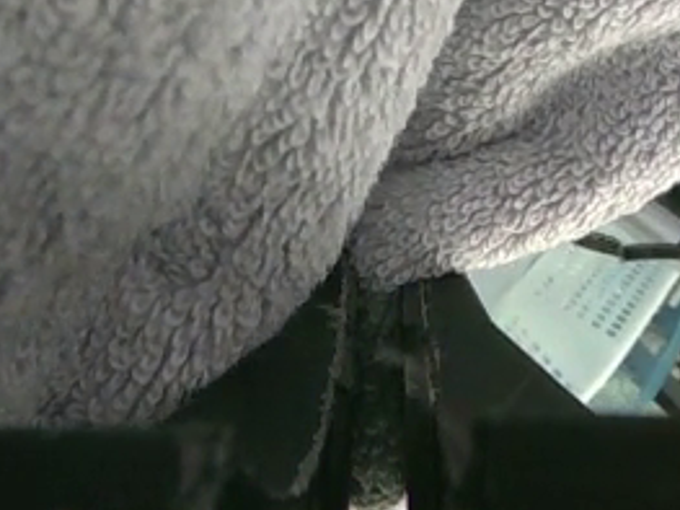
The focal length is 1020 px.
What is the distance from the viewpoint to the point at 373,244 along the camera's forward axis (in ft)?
0.392

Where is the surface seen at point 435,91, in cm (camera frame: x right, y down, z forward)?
(1.2, -2.1, 12.7)

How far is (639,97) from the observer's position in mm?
129

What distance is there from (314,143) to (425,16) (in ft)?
0.056

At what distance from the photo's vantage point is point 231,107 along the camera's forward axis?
0.299 ft

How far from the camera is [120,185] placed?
0.086 m

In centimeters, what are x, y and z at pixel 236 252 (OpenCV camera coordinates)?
(-1.1, -0.1, 10.6)

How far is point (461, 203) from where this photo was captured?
135 millimetres

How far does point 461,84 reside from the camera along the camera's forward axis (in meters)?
0.126

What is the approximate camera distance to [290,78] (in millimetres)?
97

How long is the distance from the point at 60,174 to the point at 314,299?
3.6cm

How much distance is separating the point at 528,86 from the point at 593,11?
1.4cm

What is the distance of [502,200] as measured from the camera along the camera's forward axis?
0.442ft

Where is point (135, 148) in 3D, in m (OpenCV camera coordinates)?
(-0.017, -0.009, 0.084)

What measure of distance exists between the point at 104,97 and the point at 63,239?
0.048ft

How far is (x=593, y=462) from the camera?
0.034 metres
